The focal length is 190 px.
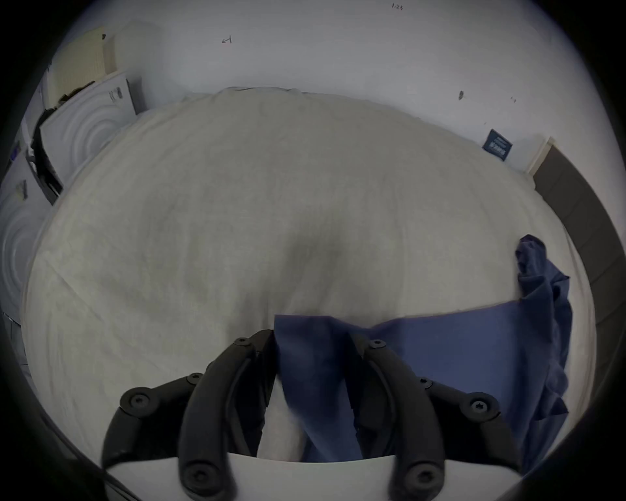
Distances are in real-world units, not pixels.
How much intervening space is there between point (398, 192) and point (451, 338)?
0.156 m

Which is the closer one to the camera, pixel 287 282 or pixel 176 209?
pixel 287 282

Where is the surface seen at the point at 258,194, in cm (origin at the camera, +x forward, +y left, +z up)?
(16.6, 5.2, 5.4)

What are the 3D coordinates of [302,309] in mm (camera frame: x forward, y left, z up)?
(114, 7, -36)

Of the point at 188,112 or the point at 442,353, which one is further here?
the point at 188,112

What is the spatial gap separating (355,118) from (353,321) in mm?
408

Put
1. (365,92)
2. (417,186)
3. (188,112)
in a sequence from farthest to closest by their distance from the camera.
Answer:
(365,92), (188,112), (417,186)

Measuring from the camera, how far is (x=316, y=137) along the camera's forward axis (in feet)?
0.806

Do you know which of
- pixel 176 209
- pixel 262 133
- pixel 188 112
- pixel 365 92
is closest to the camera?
pixel 176 209

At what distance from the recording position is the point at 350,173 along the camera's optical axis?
198 mm

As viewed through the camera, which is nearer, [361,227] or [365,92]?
[361,227]

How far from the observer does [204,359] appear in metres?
0.090

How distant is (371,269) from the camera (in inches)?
5.26

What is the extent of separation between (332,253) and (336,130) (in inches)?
9.81

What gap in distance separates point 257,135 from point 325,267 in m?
0.235

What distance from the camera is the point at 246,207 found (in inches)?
6.14

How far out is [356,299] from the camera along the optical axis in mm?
121

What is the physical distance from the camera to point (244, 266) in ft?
0.414

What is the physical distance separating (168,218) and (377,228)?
7.85 inches

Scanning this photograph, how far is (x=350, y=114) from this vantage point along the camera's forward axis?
346 millimetres

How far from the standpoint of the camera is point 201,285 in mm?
115

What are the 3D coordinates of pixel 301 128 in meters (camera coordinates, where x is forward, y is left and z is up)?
(0.265, 0.020, 0.206)

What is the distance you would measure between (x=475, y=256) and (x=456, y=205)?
7.9 cm
